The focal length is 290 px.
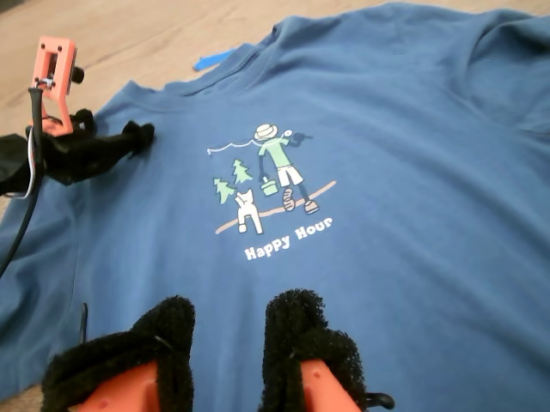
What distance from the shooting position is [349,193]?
24.6cm

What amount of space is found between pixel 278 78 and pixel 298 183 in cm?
13.3

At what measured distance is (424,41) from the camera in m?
0.299

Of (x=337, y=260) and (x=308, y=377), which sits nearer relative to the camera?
(x=308, y=377)

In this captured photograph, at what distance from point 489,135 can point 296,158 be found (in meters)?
0.159

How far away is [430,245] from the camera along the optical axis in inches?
8.46

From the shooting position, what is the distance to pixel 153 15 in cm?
42.4

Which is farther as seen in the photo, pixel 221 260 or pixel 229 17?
pixel 229 17

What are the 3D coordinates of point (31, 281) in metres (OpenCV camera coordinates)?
(-0.208, 0.072, 0.276)

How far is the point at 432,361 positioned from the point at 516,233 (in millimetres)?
110

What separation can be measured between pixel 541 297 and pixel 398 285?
0.291 feet

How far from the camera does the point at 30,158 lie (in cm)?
22.8

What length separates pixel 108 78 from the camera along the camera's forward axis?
0.384m

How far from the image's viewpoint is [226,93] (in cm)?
32.7

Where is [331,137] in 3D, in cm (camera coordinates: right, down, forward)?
(7.5, -6.3, 27.3)

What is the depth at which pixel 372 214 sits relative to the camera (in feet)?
0.768

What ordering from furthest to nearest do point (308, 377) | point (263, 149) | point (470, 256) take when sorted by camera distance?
point (263, 149) → point (470, 256) → point (308, 377)

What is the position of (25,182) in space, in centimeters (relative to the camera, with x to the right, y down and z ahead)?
(-17.9, -1.8, 23.2)

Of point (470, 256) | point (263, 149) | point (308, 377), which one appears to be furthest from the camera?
point (263, 149)

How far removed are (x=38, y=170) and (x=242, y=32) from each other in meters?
0.279

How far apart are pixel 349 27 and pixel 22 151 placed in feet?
1.113

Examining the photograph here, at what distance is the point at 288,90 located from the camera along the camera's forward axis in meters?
0.309

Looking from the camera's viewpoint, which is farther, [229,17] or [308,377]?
[229,17]
